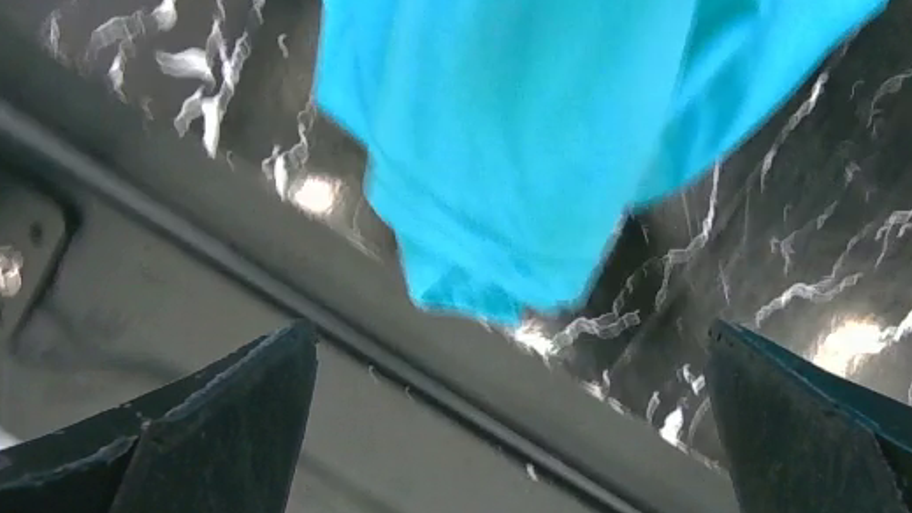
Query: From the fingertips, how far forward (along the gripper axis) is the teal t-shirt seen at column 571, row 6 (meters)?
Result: ~0.102 meters.
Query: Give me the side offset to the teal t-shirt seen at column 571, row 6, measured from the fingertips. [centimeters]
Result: Right: 1.9 centimeters.
